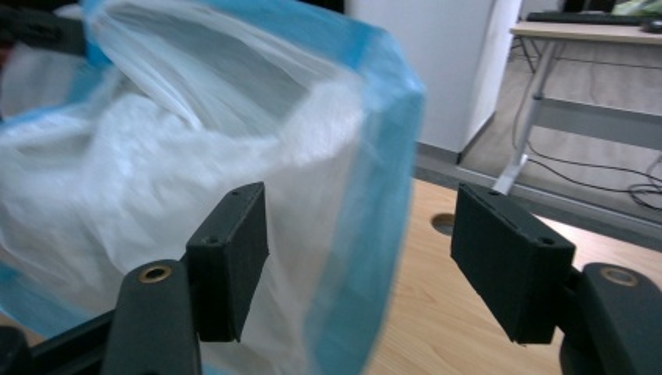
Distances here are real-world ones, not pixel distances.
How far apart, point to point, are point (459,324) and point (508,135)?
2.130 m
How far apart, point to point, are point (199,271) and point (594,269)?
0.078 m
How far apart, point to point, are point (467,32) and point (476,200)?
1.740 m
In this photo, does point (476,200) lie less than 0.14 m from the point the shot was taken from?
Yep
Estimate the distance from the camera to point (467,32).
1.558 m
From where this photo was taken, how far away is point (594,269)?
0.066 m
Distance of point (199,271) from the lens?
0.068 m
